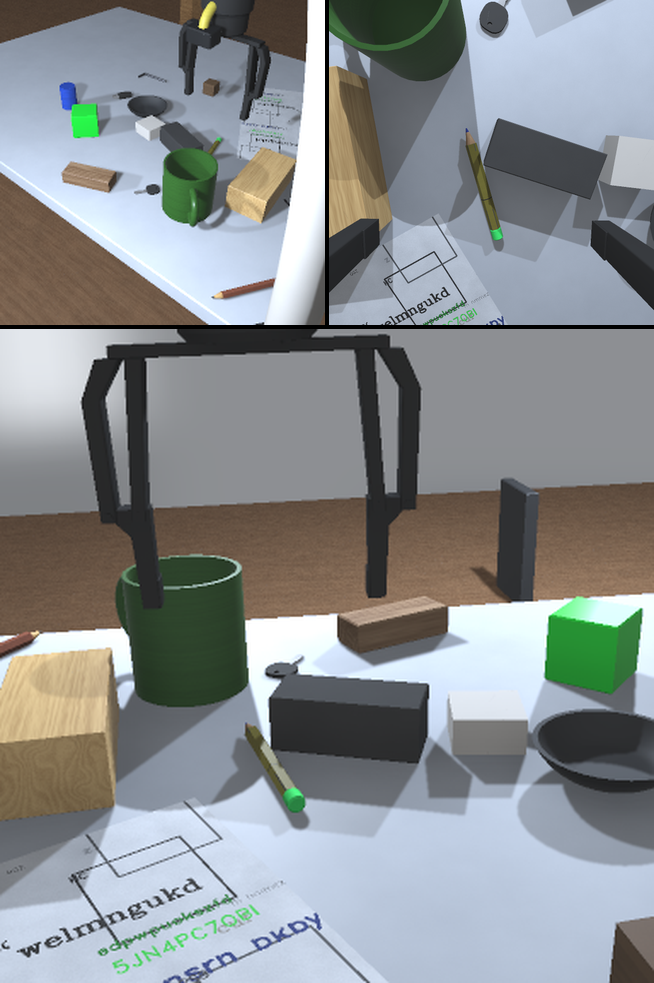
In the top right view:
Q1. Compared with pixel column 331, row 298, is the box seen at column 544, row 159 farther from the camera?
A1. No

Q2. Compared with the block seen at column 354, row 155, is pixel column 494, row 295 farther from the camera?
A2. Yes

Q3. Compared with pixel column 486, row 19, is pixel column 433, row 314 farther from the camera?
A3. Yes

